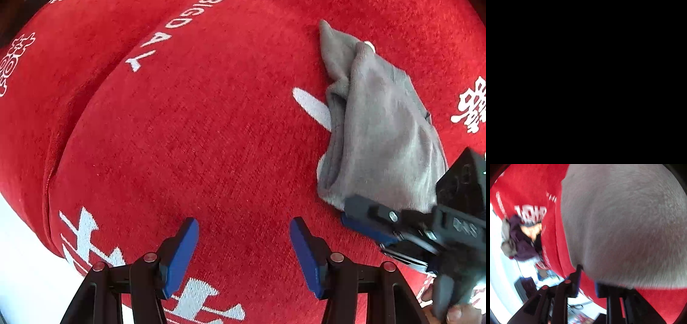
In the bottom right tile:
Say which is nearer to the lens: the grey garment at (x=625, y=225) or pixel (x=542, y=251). grey garment at (x=625, y=225)
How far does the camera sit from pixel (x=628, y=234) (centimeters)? 5.4
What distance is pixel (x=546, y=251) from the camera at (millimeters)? 550
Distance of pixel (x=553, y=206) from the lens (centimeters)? 33.5
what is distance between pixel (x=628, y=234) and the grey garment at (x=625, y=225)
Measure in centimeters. 0.8
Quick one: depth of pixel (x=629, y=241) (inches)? 2.1
